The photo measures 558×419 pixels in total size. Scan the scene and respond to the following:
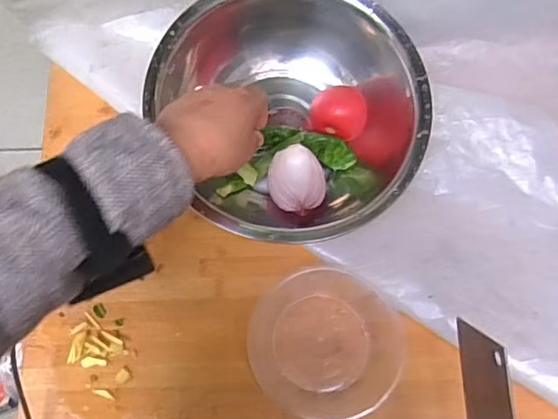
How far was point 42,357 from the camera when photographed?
55.5cm

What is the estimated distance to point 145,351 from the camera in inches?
22.14

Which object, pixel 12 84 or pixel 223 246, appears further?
pixel 12 84

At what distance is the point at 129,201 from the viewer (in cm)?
33.1

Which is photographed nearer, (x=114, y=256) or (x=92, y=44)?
(x=114, y=256)

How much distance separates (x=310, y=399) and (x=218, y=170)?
0.872 feet

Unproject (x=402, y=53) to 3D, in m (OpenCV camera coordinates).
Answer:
(0.124, -0.157, 0.554)

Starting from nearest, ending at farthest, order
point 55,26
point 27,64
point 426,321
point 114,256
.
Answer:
1. point 114,256
2. point 426,321
3. point 55,26
4. point 27,64

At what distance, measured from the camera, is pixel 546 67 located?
66.5 cm

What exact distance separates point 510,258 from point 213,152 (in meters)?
0.367

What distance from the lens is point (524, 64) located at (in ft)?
2.186

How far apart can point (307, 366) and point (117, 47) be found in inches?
16.77

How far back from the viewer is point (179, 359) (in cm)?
56.3

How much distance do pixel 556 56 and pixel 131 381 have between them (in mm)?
610

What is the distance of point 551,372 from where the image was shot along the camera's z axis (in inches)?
20.88

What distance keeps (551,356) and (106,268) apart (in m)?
0.432

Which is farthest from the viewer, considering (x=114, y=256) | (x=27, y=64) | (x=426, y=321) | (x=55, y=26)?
(x=27, y=64)

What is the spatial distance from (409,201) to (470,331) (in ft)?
0.717

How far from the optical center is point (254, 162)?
605mm

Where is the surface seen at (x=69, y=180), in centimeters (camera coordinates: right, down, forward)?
(-12.6, -1.7, 31.9)

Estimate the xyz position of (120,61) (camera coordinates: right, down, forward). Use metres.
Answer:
(-0.189, -0.175, 0.634)

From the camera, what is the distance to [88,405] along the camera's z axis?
547mm

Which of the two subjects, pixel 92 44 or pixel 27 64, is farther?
pixel 27 64
